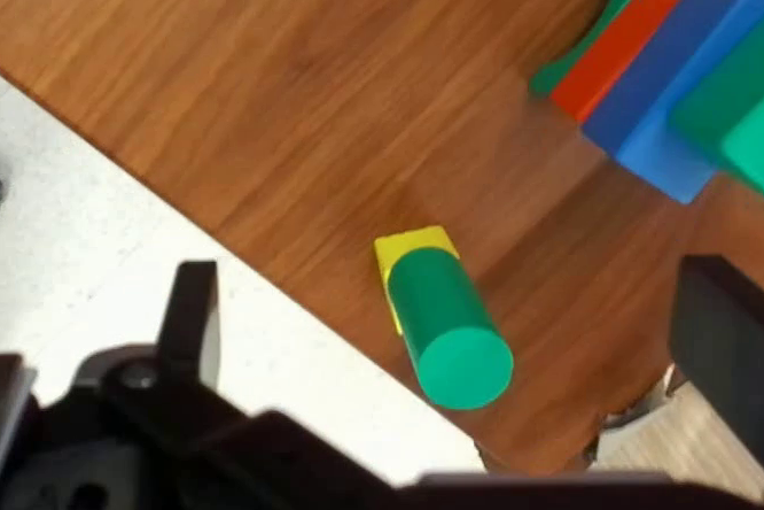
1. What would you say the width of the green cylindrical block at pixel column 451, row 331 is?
2.7 centimeters.
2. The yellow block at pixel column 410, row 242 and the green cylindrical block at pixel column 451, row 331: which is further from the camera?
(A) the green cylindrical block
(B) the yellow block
B
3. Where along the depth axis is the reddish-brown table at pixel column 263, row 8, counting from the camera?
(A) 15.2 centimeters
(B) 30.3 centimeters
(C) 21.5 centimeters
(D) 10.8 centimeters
B
